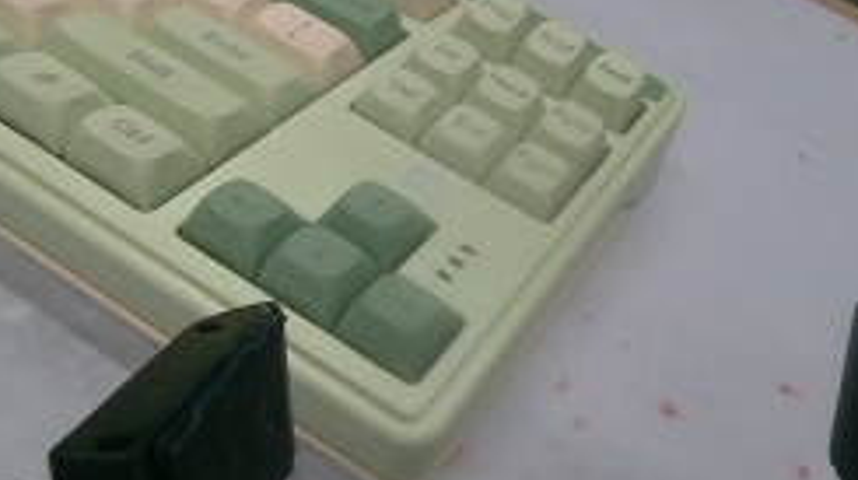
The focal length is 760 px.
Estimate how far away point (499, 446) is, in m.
0.17
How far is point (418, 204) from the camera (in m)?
0.17
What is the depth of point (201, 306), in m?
0.14
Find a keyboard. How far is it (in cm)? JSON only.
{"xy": [250, 110], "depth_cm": 17.1}
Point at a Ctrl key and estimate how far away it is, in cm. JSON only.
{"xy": [124, 148], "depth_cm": 15.2}
